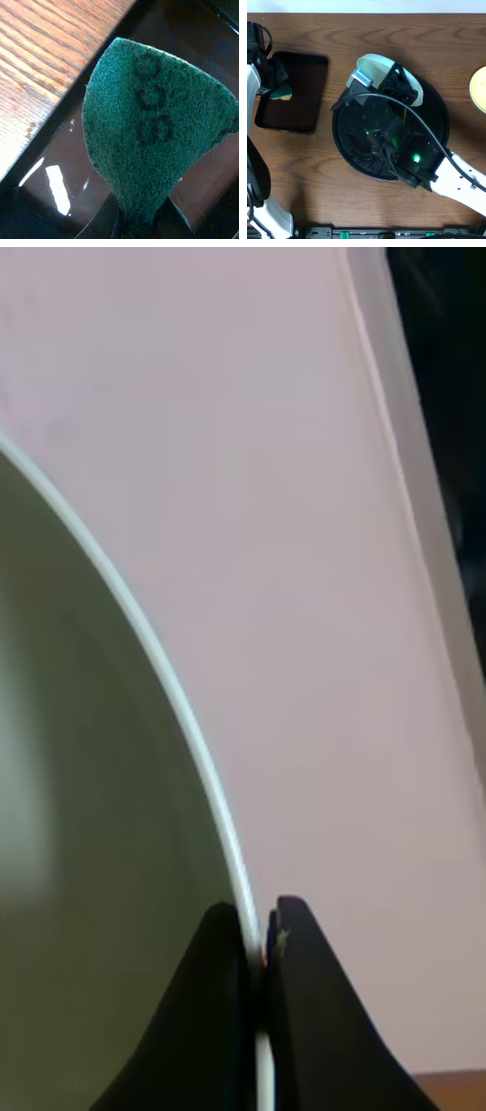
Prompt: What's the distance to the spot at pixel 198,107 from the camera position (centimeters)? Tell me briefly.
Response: Roughly 6.5 centimeters from the viewpoint.

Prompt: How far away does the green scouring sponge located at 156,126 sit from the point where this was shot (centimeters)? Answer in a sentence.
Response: The depth is 6.4 centimeters.

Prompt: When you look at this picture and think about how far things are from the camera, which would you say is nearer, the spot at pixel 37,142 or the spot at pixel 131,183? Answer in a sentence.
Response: The spot at pixel 131,183 is closest.

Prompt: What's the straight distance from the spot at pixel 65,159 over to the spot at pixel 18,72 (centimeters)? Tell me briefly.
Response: About 9.1 centimeters apart.

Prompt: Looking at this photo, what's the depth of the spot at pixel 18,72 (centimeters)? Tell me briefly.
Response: Roughly 20.2 centimeters.

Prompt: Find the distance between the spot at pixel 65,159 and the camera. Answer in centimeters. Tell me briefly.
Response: About 20.9 centimeters.

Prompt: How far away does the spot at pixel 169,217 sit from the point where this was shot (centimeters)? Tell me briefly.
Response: Approximately 6.5 centimeters.

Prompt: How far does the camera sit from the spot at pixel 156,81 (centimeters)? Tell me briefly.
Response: 6.4 centimeters.

